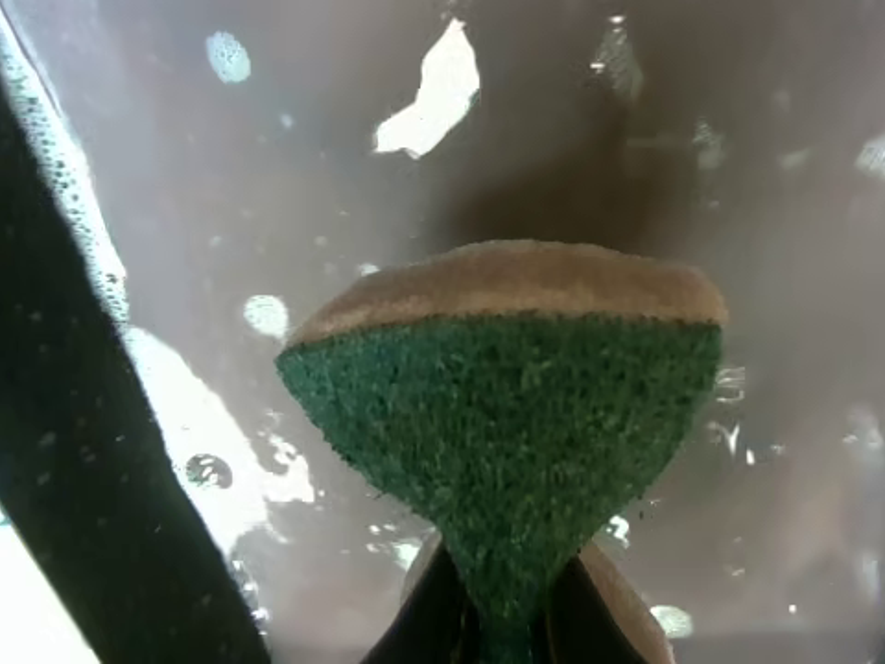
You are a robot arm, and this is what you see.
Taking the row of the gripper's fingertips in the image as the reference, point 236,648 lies below it.
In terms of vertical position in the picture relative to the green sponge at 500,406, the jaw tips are further down.
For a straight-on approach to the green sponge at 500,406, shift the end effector 0mm to the left and 35mm up.
